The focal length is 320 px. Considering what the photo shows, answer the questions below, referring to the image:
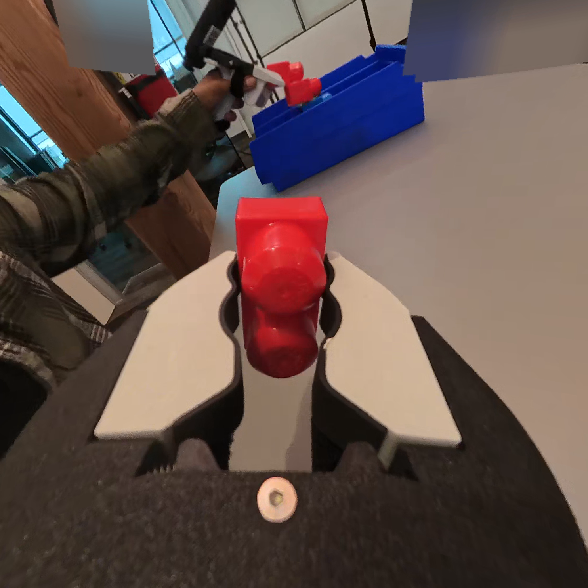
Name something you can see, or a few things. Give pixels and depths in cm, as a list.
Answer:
- white table (517,228): 28.2 cm
- bin (336,133): 50.4 cm
- red two-stud block (280,281): 9.5 cm

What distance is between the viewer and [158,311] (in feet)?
0.299

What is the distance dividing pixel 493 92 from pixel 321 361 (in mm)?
592

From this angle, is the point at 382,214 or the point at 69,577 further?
the point at 382,214

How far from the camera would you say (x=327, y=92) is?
63.2 centimetres

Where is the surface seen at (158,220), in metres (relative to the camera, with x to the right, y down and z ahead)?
(-0.360, -0.194, 0.819)

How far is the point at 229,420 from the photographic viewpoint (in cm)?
7.4

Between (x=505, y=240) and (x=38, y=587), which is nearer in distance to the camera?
(x=38, y=587)

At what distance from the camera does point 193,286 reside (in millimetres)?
102

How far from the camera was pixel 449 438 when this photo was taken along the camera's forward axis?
65mm

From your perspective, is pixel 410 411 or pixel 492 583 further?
pixel 410 411

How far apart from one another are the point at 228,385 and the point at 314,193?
0.470 meters

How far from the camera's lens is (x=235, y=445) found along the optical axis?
0.250m

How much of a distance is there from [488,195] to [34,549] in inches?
15.30

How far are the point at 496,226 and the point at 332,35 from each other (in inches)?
195.35

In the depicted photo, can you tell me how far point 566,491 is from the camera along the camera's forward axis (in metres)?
0.161

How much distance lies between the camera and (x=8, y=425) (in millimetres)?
236

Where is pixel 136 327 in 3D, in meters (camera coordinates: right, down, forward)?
(-0.043, 0.009, 0.085)
